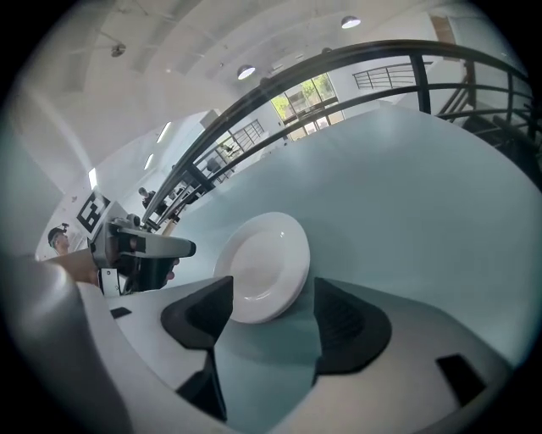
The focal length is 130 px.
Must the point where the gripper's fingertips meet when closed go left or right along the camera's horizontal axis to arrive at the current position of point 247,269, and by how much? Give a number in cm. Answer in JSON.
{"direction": "left", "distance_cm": 3.0}

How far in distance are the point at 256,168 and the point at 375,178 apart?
0.402 meters

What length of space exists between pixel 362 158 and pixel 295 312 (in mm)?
267

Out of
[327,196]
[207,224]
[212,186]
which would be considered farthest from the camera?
[212,186]

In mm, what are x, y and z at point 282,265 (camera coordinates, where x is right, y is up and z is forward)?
(11, -60, 148)

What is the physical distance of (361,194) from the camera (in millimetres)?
160

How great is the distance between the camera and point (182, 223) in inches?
23.35

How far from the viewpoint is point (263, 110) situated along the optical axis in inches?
218.58

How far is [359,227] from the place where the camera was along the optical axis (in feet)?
0.442

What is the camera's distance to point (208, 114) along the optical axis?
12.882 ft

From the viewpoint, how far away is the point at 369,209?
14.0cm

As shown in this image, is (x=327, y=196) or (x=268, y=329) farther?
(x=327, y=196)

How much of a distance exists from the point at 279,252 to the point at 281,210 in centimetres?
8.8

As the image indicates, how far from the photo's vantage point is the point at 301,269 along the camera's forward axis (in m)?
0.125

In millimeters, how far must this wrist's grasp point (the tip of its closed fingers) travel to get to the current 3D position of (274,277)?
44

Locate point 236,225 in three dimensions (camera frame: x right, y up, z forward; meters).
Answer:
(-0.082, -0.021, 0.279)

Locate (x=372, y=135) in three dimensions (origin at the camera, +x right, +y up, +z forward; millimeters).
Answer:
(236, 193, 231)

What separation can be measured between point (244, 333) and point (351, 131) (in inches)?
18.94

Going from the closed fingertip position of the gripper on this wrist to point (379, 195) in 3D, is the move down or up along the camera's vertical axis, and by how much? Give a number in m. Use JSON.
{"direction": "up", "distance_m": 0.080}

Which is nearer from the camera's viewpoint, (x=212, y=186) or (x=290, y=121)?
(x=212, y=186)

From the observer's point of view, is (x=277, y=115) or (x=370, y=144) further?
(x=277, y=115)

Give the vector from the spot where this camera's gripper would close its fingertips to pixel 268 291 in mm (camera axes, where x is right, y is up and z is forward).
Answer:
(1, -35, 30)

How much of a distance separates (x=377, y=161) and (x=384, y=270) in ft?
0.612

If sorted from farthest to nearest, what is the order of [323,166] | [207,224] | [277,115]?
[277,115] > [207,224] > [323,166]

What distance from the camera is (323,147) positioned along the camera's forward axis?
30.9cm

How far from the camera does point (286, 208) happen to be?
227mm

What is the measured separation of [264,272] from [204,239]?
24.2cm
